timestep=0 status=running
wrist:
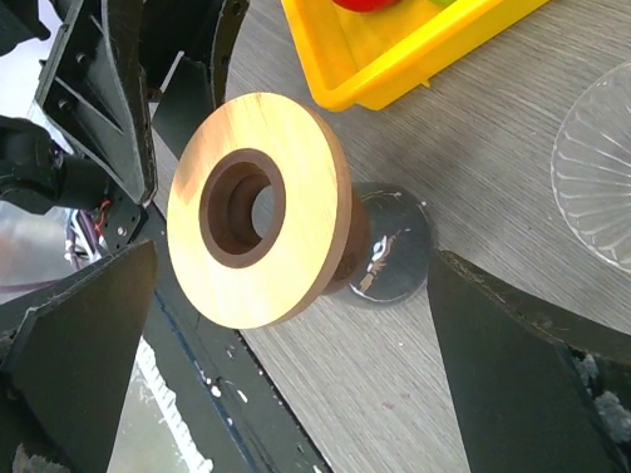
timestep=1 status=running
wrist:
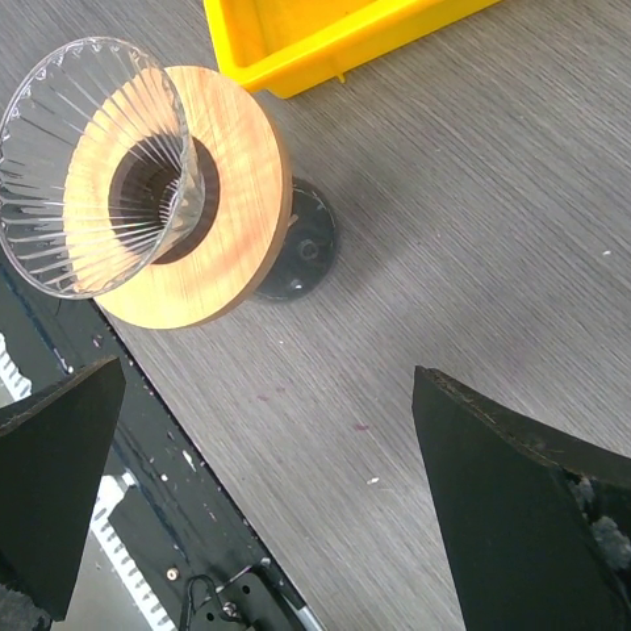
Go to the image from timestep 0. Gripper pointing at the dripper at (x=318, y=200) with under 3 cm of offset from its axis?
Nope.
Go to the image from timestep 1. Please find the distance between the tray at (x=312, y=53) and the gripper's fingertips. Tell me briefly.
21.9 cm away.
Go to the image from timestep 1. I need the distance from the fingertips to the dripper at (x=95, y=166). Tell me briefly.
That's about 15.3 cm.
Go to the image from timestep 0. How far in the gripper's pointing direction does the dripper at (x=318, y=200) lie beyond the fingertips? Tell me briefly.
Approximately 5.9 cm.
